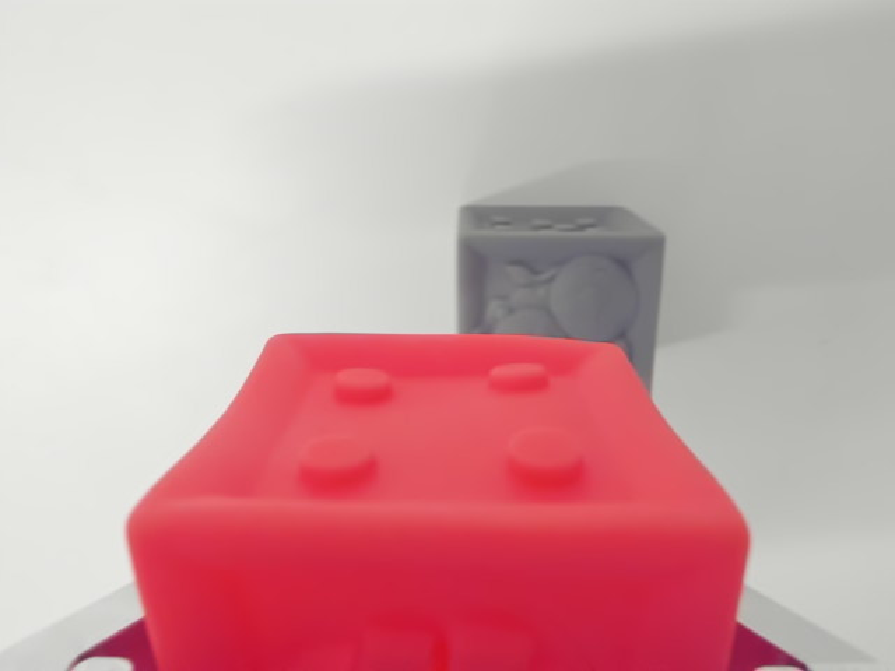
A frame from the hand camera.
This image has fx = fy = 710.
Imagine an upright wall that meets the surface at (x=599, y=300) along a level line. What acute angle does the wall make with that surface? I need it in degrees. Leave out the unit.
87
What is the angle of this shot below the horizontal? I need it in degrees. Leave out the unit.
73
